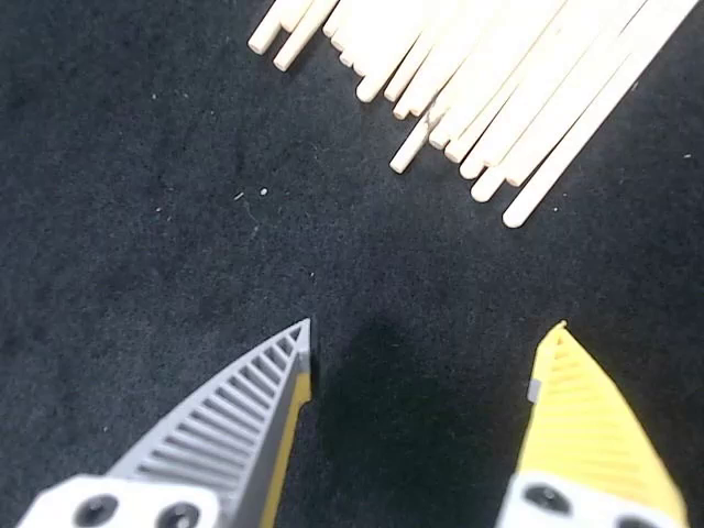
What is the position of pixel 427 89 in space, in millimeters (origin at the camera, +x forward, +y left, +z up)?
(148, -26, 50)

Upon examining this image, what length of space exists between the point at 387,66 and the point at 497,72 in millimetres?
32

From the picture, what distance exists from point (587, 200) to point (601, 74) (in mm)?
36

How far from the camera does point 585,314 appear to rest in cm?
13.8

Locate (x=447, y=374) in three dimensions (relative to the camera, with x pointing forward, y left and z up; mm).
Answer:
(140, -30, -33)

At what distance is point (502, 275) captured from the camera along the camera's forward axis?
0.142m

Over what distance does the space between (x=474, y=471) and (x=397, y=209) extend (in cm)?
7.5

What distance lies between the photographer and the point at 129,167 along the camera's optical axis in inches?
6.31

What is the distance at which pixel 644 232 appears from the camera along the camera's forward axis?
14.0 centimetres

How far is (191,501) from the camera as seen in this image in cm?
7.2

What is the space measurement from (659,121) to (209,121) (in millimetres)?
134

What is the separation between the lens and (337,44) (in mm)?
156

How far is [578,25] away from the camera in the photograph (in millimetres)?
146

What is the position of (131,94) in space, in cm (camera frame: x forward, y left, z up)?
(16.4, 6.8, 5.4)

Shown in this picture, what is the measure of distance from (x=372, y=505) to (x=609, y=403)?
0.070m

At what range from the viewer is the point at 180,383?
0.484 ft

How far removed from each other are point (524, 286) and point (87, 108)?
0.487 feet

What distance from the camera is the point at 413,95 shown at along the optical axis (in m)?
0.149
